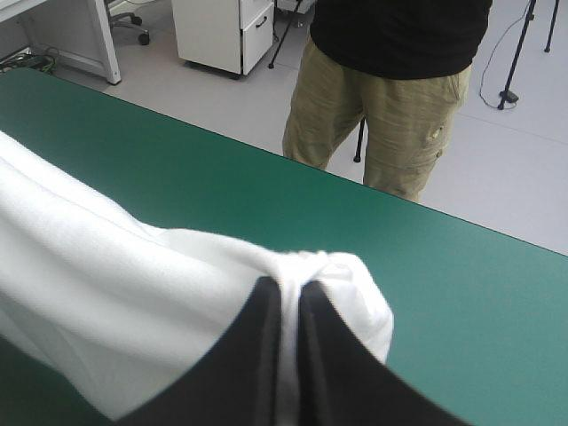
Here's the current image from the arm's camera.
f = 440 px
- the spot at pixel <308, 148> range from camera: 1156 millimetres.
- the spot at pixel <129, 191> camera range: 686 millimetres.
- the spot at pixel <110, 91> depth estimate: 2360 millimetres.
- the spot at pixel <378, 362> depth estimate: 79 millimetres.
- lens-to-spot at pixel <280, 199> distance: 693 millimetres.
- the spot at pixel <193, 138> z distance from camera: 792 millimetres.
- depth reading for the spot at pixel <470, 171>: 1897 millimetres.
